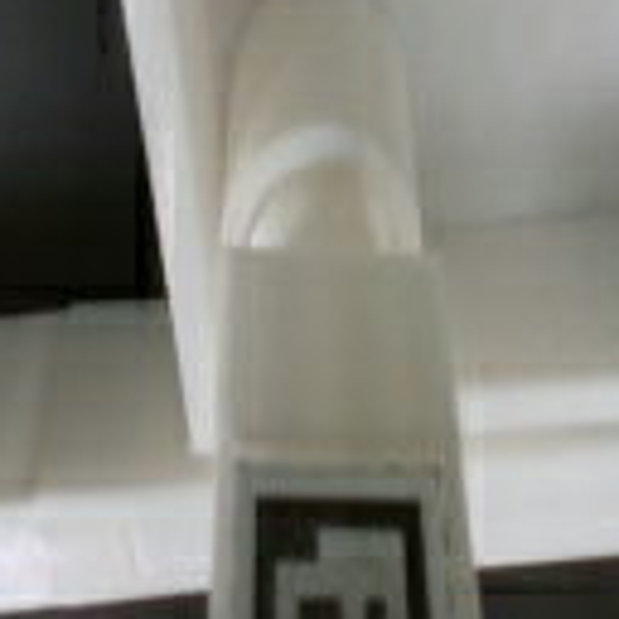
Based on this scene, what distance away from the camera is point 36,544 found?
0.156 m

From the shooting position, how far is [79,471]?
15.2 centimetres

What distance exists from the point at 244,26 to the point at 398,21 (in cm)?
2.8

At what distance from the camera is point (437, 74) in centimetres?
14.4

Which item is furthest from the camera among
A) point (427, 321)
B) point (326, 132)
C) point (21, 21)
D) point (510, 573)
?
point (510, 573)

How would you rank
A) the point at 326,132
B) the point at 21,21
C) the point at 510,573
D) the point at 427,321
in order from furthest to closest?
the point at 510,573 → the point at 21,21 → the point at 326,132 → the point at 427,321

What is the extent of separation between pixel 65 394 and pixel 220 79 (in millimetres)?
52

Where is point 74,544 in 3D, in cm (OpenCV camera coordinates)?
(-4.8, 2.7, 15.6)

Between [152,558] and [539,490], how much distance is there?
0.258 feet

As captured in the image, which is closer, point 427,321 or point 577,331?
point 427,321

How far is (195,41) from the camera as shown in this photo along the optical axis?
0.413 feet

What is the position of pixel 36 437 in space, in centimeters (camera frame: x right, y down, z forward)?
(-5.6, 1.5, 15.7)

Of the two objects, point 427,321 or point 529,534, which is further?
point 529,534

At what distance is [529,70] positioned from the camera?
14.4cm

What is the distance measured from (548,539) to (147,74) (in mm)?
95

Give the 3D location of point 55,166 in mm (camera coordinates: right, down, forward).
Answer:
(-51, -16, 154)

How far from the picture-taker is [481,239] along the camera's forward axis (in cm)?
15.7

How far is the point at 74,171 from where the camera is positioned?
0.508 feet

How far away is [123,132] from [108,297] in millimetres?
27

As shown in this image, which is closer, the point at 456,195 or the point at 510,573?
the point at 456,195

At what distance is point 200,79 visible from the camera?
12.9cm

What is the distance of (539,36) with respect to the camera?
0.141 metres

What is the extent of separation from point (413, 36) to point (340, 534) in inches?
3.05
